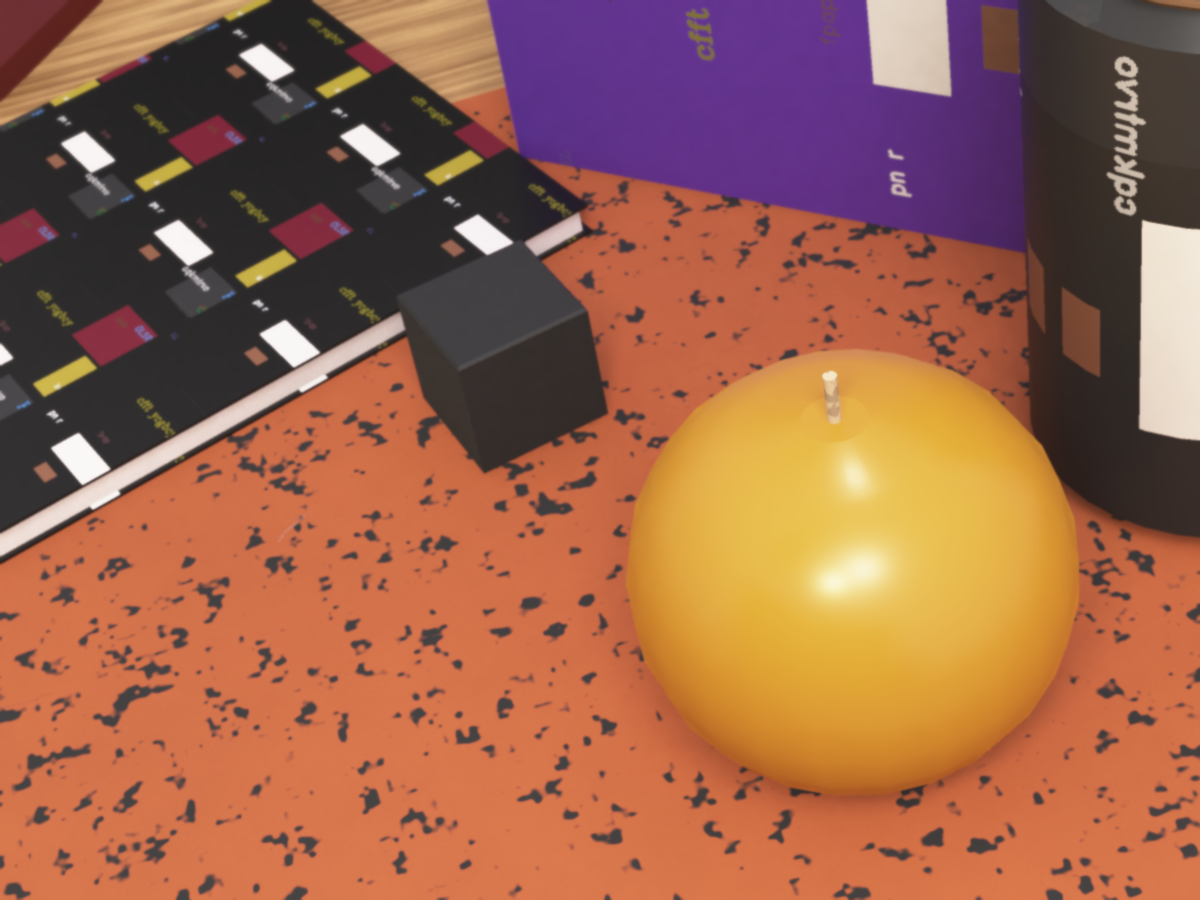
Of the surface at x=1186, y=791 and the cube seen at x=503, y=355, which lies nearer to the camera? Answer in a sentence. The surface at x=1186, y=791 is closer.
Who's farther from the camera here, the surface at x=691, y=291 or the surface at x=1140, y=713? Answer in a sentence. The more distant is the surface at x=691, y=291.
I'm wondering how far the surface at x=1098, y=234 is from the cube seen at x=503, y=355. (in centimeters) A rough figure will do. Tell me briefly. ~14 cm
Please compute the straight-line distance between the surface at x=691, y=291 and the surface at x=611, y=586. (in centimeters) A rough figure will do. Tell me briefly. Best guess: 10 cm.
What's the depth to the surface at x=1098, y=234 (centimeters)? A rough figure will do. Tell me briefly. About 43 cm from the camera.
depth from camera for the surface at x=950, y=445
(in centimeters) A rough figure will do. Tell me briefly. Depth: 40 cm.
